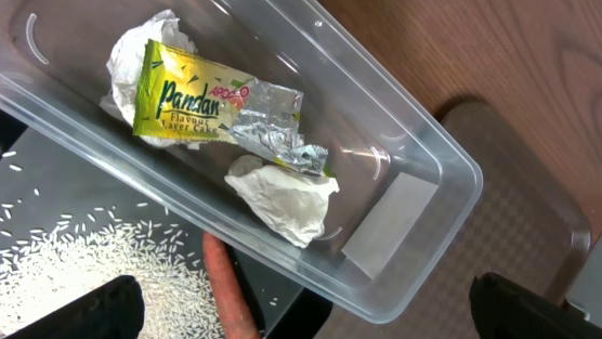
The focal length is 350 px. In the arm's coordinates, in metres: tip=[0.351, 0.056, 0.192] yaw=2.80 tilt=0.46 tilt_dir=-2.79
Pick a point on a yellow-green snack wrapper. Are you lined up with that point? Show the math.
Yellow-green snack wrapper: at (190, 98)
Spot straight below the gripper: (214, 172)
Error right in the picture ≈ -0.019 m
Error up in the picture ≈ 0.056 m
Picture right, in the arm's axes = (cos(yaw), sin(yaw)) = (cos(2.80), sin(2.80)) = (-0.942, 0.335)
Picture up, in the arm's axes = (-sin(yaw), cos(yaw)) = (-0.335, -0.942)
Move = error right × picture right + error up × picture up = -0.019 × (-0.942, 0.335) + 0.056 × (-0.335, -0.942) = (-0.001, -0.059) m
Goal = tip + move = (0.351, 0.056) + (-0.001, -0.059) = (0.350, -0.003) m
Length of the move = √((-0.001)² + (-0.059)²) = 0.059 m
Lined up (within 0.02 m)? 0.059 ≥ 0.02, so no
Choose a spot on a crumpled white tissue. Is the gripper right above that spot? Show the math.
Crumpled white tissue: at (280, 195)
Spot straight below the gripper: (214, 172)
Error right in the picture ≈ 0.043 m
Error up in the picture ≈ -0.014 m
Picture right, in the arm's axes = (cos(yaw), sin(yaw)) = (cos(2.80), sin(2.80)) = (-0.942, 0.335)
Picture up, in the arm's axes = (-sin(yaw), cos(yaw)) = (-0.335, -0.942)
Move = error right × picture right + error up × picture up = 0.043 × (-0.942, 0.335) + (-0.014) × (-0.335, -0.942) = (-0.036, 0.028) m
Goal = tip + move = (0.351, 0.056) + (-0.036, 0.028) = (0.315, 0.084) m
Length of the move = √((-0.036)² + 0.028²) = 0.046 m
Lined up (within 0.02 m)? 0.046 ≥ 0.02, so no
